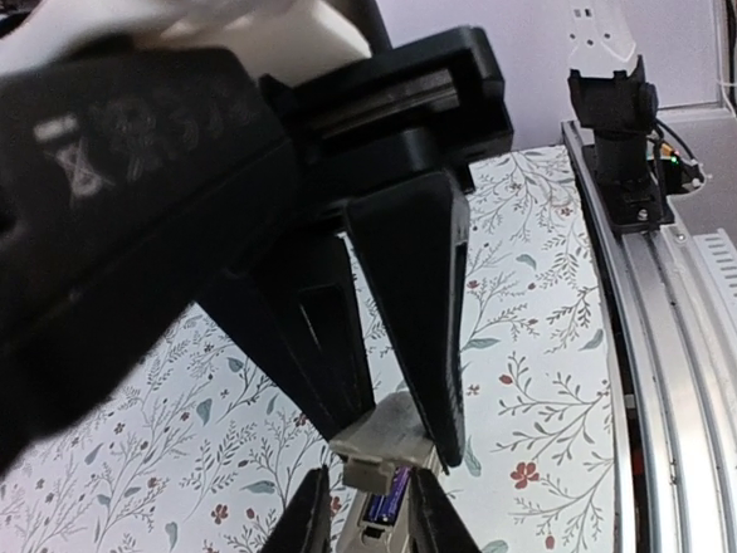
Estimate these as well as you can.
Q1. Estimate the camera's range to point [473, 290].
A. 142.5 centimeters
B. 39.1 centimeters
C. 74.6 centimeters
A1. B.

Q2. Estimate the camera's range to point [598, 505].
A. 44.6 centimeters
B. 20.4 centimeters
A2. B.

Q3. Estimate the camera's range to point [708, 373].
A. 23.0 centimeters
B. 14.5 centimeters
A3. A.

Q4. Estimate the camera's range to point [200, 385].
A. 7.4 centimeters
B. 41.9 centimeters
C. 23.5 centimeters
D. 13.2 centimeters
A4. B.

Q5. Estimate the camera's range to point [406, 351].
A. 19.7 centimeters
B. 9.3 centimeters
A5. B.

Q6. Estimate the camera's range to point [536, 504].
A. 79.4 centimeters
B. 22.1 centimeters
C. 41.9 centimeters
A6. B.

